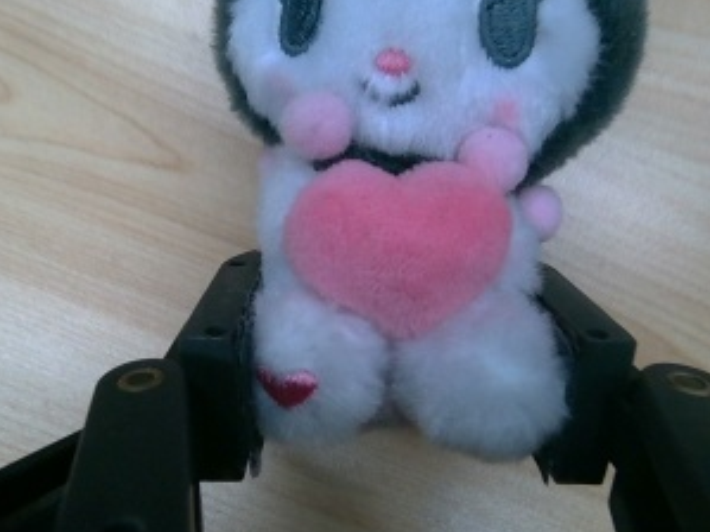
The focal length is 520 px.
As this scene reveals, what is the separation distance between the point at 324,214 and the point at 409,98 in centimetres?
2.1

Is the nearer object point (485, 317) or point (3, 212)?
point (485, 317)

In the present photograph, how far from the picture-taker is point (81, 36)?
0.132 metres

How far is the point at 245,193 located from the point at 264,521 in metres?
0.083

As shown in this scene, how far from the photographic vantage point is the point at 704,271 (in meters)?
0.139

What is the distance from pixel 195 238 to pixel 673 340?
127 mm

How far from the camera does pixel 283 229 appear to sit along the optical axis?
2.91 inches

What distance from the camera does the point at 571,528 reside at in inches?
5.22

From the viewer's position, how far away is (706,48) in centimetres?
14.2

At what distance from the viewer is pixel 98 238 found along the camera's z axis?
12.8cm

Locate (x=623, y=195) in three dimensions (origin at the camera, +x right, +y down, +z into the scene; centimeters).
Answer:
(7.1, -1.9, 13.9)

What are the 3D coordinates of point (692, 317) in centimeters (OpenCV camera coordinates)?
(8.9, 1.4, 13.8)

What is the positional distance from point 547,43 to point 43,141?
12.1 cm

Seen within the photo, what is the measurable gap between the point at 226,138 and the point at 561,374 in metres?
0.097

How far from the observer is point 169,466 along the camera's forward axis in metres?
0.054

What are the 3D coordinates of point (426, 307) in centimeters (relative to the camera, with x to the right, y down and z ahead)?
(0.9, 0.6, 6.9)

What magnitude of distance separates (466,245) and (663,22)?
0.119 m

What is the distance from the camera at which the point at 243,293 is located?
86mm

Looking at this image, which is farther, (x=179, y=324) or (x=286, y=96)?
(x=179, y=324)

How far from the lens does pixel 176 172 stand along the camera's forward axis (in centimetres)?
13.0
